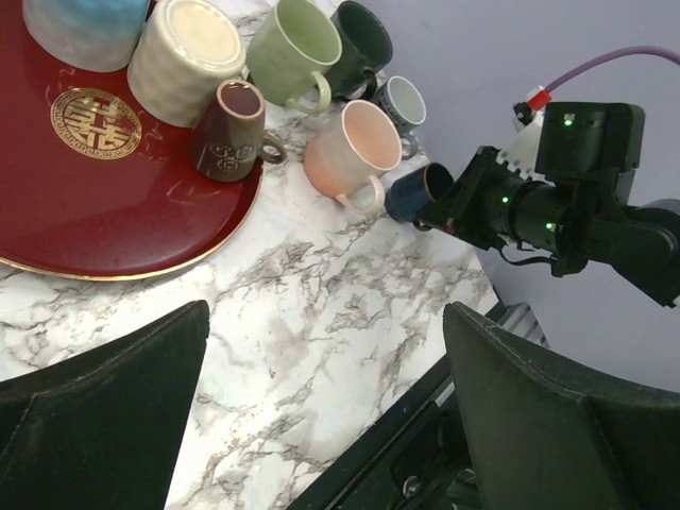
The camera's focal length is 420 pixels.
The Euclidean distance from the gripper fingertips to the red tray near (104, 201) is 290 mm.
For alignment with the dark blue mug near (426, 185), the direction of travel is right.
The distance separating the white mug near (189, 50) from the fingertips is 304 mm.
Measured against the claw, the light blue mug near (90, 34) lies left.
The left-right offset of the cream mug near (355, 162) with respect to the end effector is 20 mm right.
